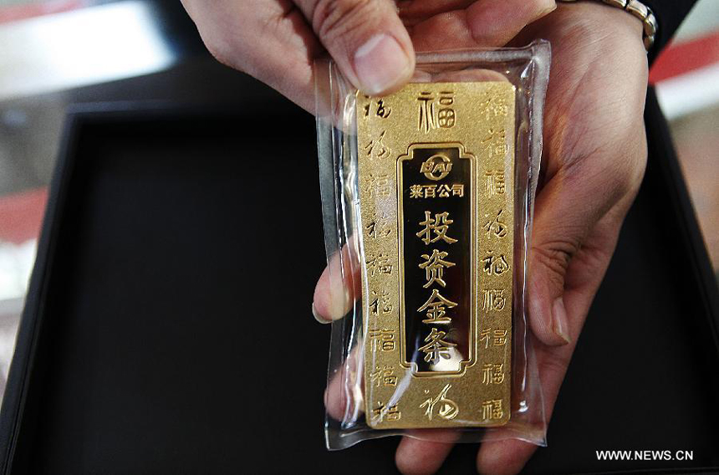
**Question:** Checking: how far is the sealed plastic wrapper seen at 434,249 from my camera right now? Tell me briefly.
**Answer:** From the viewpoint of this photo, the sealed plastic wrapper seen at 434,249 is 0.273m away.

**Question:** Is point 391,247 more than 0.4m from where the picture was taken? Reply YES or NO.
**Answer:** NO.

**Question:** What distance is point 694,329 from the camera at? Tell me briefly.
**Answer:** Relative to the camera, point 694,329 sits at a depth of 0.317m.

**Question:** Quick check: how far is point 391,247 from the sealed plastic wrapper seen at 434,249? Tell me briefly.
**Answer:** Measured point to point, point 391,247 and the sealed plastic wrapper seen at 434,249 are 0.012m apart.

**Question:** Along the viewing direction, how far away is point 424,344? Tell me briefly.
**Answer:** The depth of point 424,344 is 0.279m.

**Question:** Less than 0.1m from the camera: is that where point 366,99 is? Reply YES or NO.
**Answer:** NO.

